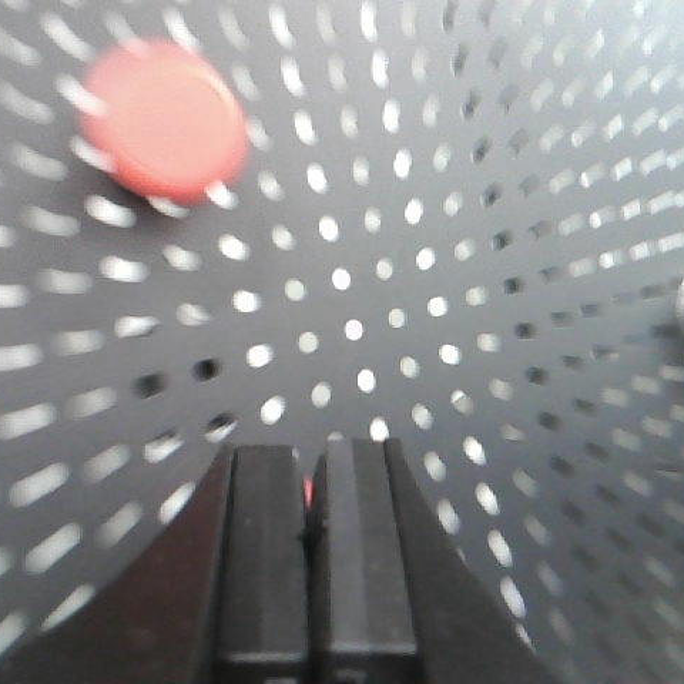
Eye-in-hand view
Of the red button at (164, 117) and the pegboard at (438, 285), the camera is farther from the pegboard.
